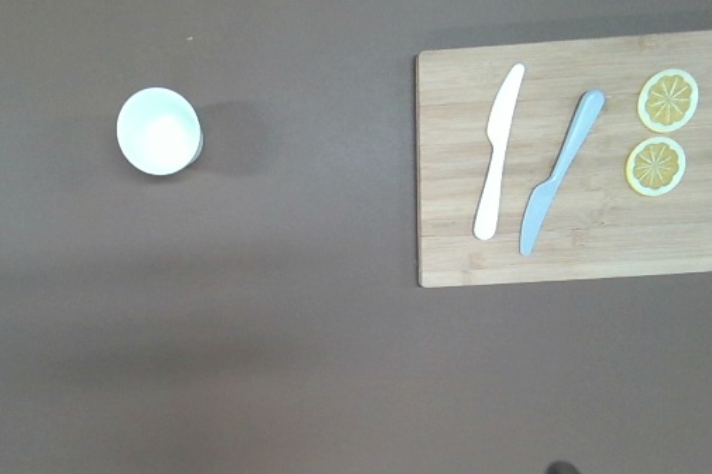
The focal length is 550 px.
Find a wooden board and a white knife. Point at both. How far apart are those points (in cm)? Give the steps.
Wooden board: at (604, 230), depth ≈ 57.6 cm
White knife: at (504, 106), depth ≈ 55.0 cm
Difference across the image ≈ 16.9 cm
Depth difference = 57.6 - 55.0 = 2.6 cm
Total distance = √(difference across the image² + depth difference²) = √(16.9² + 2.6²) = 17.1 cm
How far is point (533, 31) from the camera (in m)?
0.542
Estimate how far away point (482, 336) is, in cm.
61.3
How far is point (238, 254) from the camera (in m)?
0.600
